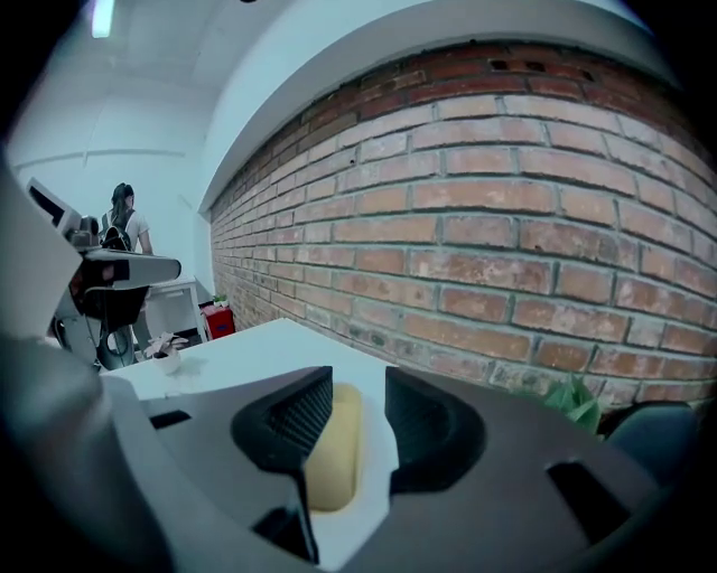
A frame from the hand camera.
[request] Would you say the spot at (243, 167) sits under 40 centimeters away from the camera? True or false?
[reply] false
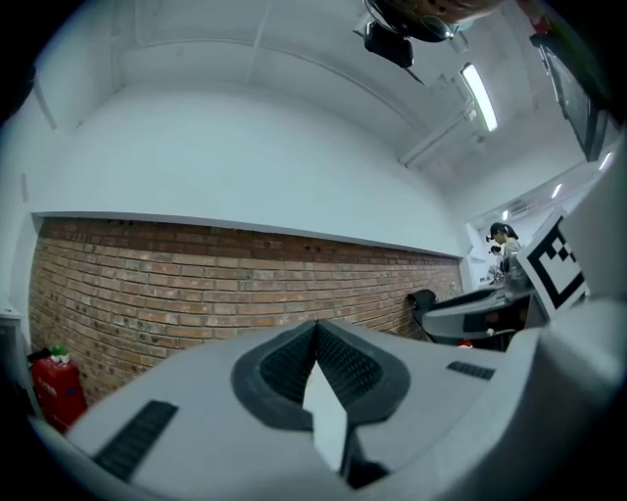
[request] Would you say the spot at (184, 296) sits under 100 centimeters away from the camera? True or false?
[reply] true
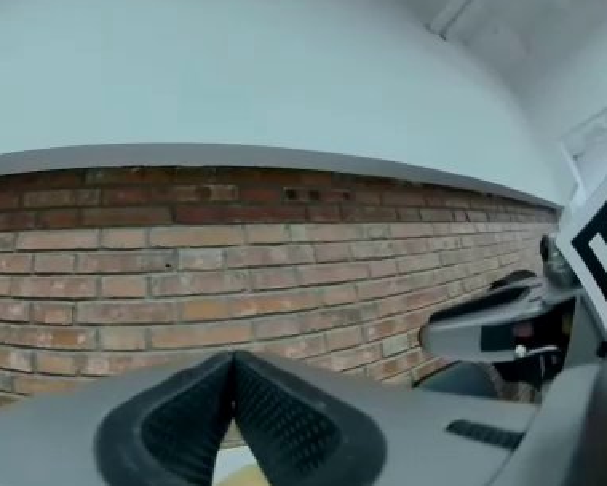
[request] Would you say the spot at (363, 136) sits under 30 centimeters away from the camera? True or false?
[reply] false
